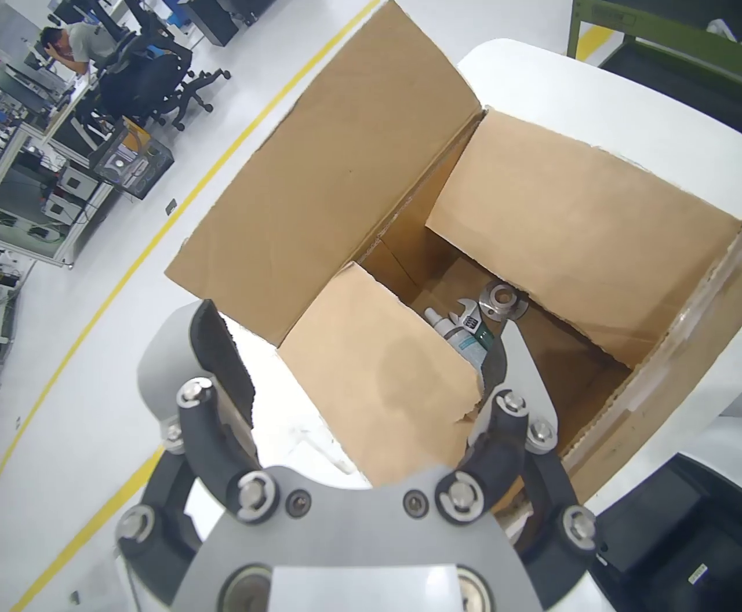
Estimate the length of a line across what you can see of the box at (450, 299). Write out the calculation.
True size ≈ 30.1 cm
Opposite edges: (340, 443), (573, 140)
Apparent size = √((573 - 340)² + (443 - 140)²) = 382 px
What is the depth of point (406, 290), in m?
0.35
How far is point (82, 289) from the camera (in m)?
2.30
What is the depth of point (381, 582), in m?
0.05
